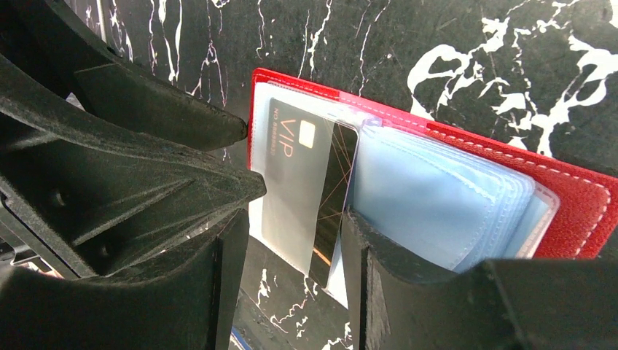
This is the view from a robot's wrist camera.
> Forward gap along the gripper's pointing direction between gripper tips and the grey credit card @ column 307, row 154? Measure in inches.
Something like 0.9 inches.
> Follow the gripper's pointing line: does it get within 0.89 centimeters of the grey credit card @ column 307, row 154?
nope
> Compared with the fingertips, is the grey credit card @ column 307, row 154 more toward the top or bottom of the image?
The grey credit card @ column 307, row 154 is closer to the top edge than the fingertips.
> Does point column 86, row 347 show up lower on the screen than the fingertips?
Yep.
